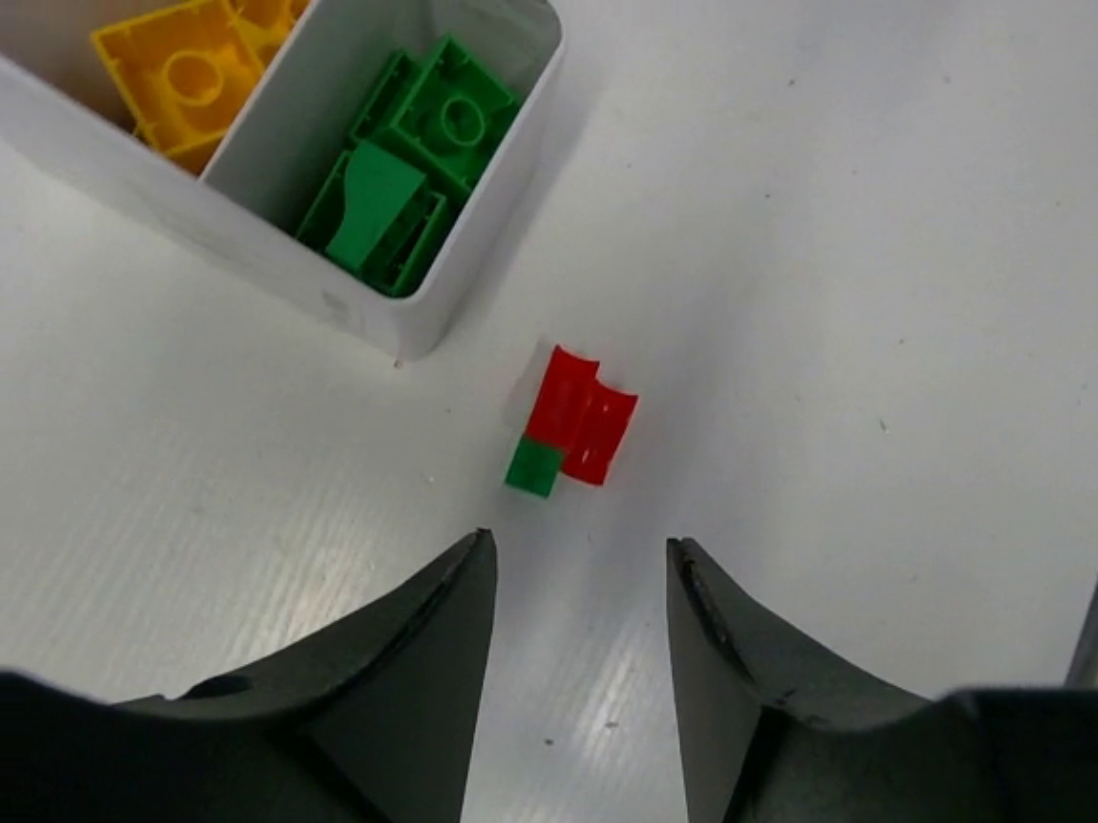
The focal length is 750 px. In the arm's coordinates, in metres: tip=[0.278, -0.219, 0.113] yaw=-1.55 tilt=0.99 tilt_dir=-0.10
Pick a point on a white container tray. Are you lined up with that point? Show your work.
White container tray: pixel (239, 211)
Where the gripper would land if it went straight down: (539, 544)
Offset right in the picture ≈ -0.073 m
Offset up in the picture ≈ 0.072 m
Picture right, in the arm's axes = (cos(yaw), sin(yaw)) = (cos(-1.55), sin(-1.55)) = (0.021, -1.000)
Picture up, in the arm's axes = (-sin(yaw), cos(yaw)) = (1.000, 0.021)
Move = offset right × picture right + offset up × picture up = -0.073 × (0.021, -1.000) + 0.072 × (1.000, 0.021) = (0.070, 0.075) m
Target = tip + move = (0.278, -0.219) + (0.070, 0.075) = (0.348, -0.144) m
Length of the move = √(0.070² + 0.075²) = 0.103 m
Lined up (within 0.02 m)? 0.103 ≥ 0.02, so no
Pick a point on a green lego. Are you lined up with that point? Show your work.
Green lego: pixel (537, 463)
Where the gripper would land if it went straight down: (539, 544)
Offset right in the picture ≈ -0.002 m
Offset up in the picture ≈ 0.026 m
Picture right, in the arm's axes = (cos(yaw), sin(yaw)) = (cos(-1.55), sin(-1.55)) = (0.021, -1.000)
Picture up, in the arm's axes = (-sin(yaw), cos(yaw)) = (1.000, 0.021)
Move = offset right × picture right + offset up × picture up = -0.002 × (0.021, -1.000) + 0.026 × (1.000, 0.021) = (0.026, 0.003) m
Target = tip + move = (0.278, -0.219) + (0.026, 0.003) = (0.304, -0.216) m
Length of the move = √(0.026² + 0.003²) = 0.026 m
Lined up (within 0.02 m)? 0.026 ≥ 0.02, so no
